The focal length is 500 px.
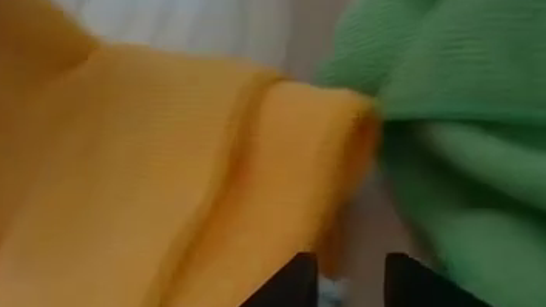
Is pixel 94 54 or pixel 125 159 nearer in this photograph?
pixel 125 159

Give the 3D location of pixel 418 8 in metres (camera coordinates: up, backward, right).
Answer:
(0.045, -0.156, 0.046)

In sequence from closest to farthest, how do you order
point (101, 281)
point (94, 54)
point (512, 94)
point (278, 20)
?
point (512, 94)
point (101, 281)
point (94, 54)
point (278, 20)

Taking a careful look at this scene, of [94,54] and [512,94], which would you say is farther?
[94,54]

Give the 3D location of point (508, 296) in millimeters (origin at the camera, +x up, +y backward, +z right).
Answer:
(-31, -103, 51)

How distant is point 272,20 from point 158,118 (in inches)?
3.55

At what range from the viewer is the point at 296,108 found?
0.428 ft

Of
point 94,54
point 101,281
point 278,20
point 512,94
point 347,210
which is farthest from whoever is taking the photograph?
point 278,20

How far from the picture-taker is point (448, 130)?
0.123 meters

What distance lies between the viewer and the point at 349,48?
163 millimetres

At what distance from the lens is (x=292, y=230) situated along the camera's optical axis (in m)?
0.119

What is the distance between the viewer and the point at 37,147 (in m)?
0.169

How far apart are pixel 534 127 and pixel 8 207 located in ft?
0.501

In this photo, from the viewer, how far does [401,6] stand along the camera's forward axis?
0.159 metres

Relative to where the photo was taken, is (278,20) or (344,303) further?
(278,20)

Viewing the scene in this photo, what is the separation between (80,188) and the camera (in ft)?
0.498

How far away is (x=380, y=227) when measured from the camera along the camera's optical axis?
5.78 inches

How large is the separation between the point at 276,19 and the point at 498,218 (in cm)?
13.7

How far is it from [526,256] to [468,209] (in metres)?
0.021

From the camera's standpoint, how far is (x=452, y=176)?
0.136 meters

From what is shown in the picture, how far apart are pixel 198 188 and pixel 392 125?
0.058m

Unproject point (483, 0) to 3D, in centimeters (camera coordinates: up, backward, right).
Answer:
(3.7, -12.0, 5.1)

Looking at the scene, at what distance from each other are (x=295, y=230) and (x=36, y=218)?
0.083 meters
